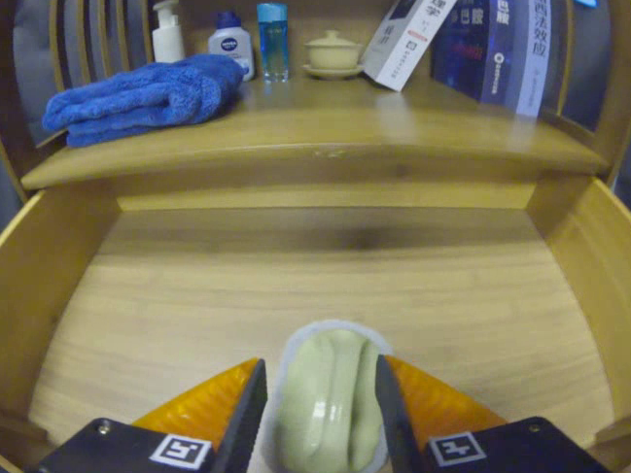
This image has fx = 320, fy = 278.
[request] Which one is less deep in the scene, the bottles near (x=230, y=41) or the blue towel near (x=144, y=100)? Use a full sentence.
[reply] Checking the bottles near (x=230, y=41) against the blue towel near (x=144, y=100), the one with less depth is the blue towel.
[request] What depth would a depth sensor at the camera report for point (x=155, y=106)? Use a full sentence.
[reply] Point (x=155, y=106) appears at a camera distance of 0.22 m.
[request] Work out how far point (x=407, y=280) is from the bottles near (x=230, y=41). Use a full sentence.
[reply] In the real scene, point (x=407, y=280) and the bottles near (x=230, y=41) are separated by 0.41 m, point to point.
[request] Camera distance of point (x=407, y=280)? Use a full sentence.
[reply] Point (x=407, y=280) appears at a camera distance of 0.26 m.
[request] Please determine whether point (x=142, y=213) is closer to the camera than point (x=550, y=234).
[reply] No
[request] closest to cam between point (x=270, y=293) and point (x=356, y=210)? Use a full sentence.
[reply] In the comparison between point (x=270, y=293) and point (x=356, y=210), the closer to the camera is point (x=270, y=293).
